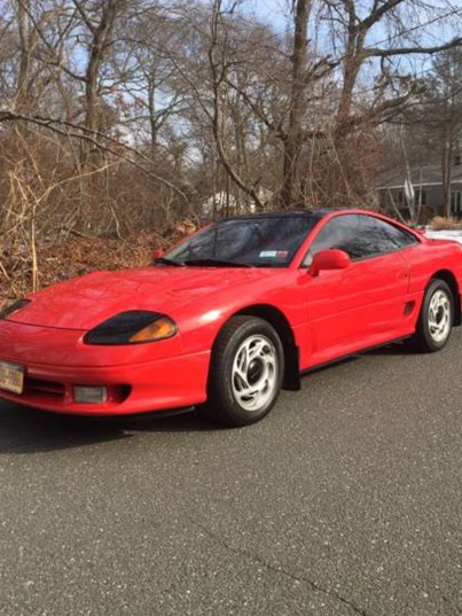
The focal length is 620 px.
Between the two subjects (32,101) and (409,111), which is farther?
(409,111)

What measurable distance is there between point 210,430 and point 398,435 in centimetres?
113

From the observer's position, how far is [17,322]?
390cm

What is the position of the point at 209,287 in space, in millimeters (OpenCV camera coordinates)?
(-139, -131, 3966)

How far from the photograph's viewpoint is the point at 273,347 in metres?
4.05

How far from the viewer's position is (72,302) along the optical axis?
13.1ft

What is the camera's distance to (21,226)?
805 centimetres

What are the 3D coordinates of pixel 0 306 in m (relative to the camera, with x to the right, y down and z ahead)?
(-2.65, -0.01, 7.12)

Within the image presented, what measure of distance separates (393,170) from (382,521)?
49.3 ft

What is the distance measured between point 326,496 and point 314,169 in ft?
32.1

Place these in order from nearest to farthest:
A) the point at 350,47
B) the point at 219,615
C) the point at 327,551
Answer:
the point at 219,615, the point at 327,551, the point at 350,47

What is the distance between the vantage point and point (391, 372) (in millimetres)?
5069

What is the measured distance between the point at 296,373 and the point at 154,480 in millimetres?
1434

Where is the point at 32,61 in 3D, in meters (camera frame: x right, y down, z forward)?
(-3.36, -4.18, 10.61)

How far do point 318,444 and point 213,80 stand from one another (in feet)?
30.1

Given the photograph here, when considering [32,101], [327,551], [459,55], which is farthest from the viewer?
[459,55]

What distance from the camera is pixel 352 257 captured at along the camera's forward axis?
4888mm

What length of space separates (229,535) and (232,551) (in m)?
0.13

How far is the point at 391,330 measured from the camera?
515 centimetres

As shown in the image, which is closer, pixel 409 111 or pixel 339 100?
pixel 339 100

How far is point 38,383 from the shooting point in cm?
360

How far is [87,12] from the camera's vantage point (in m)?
16.3

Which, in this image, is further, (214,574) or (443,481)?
(443,481)
